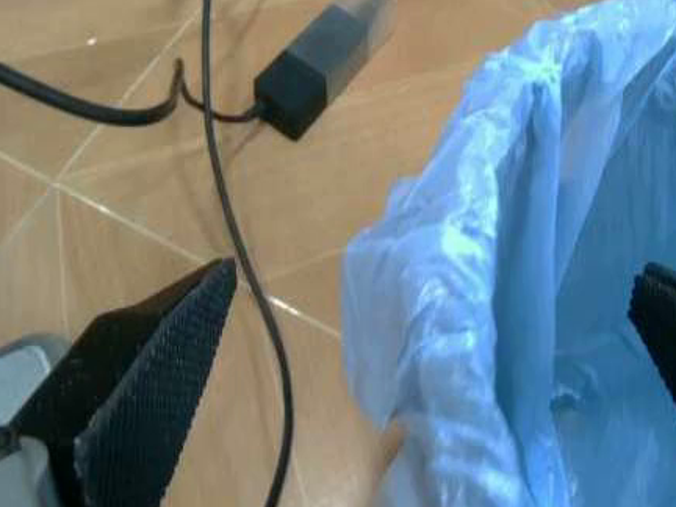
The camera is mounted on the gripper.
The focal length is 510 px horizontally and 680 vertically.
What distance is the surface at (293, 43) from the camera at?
approx. 53.2 cm

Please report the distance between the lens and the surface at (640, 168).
approx. 21.8 cm

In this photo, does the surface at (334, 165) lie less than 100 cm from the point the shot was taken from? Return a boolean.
true

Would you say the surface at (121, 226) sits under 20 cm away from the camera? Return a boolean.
false

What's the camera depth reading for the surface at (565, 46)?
approx. 17.4 cm

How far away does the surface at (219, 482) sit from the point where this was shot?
approx. 36.9 cm

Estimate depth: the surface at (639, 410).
approx. 30.2 cm

